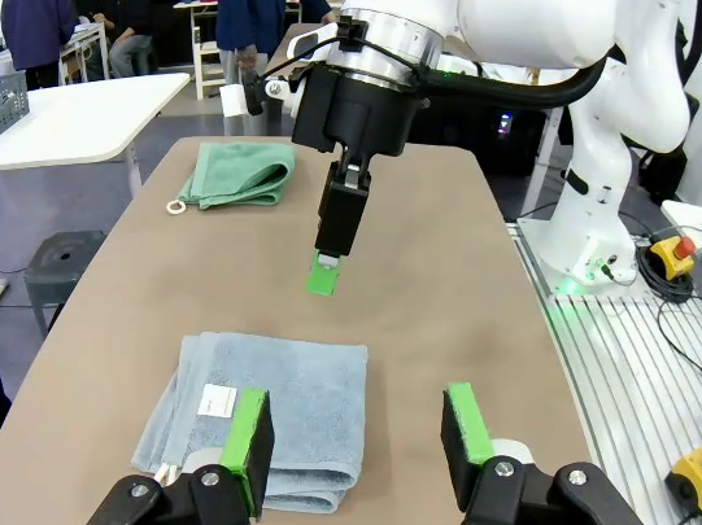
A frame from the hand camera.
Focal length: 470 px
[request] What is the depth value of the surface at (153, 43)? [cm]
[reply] Close to 391.7 cm.
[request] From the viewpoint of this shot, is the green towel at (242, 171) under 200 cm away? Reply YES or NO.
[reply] YES
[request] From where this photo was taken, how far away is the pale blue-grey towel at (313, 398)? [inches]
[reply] It's roughly 17.3 in from the lens.
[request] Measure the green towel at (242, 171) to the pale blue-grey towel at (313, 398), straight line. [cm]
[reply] Around 44.1 cm.
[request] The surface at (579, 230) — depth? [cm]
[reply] I'd say 77.7 cm.
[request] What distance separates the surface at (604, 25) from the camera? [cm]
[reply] That's 28.3 cm.
